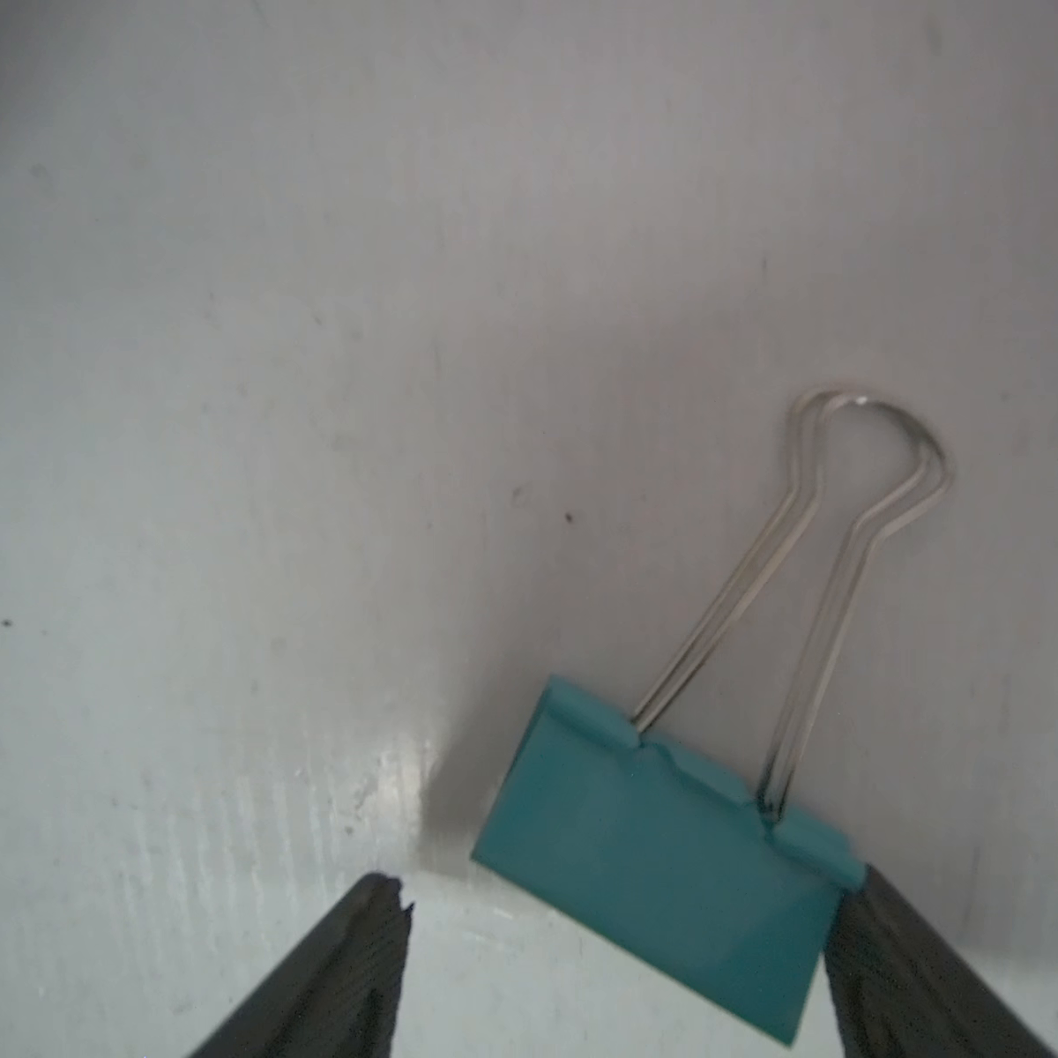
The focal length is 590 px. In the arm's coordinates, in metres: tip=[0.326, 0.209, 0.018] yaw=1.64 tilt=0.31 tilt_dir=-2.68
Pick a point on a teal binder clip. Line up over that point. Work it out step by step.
Teal binder clip: pixel (682, 861)
Where the gripper would land: (584, 886)
Error right in the image ≈ 0.014 m
Error up in the image ≈ 0.010 m
Image right, in the arm's axes = (cos(yaw), sin(yaw)) = (cos(1.64), sin(1.64)) = (-0.069, 0.998)
Image up, in the arm's axes = (-sin(yaw), cos(yaw)) = (-0.998, -0.069)
Move = error right × image right + error up × image up = 0.014 × (-0.069, 0.998) + 0.010 × (-0.998, -0.069) = (-0.011, 0.013) m
Goal = tip + move = (0.326, 0.209) + (-0.011, 0.013) = (0.315, 0.222) m
Length of the move = √((-0.011)² + 0.013²) = 0.017 m
Already lined up (within 0.02 m)? 0.017 < 0.02, so yes
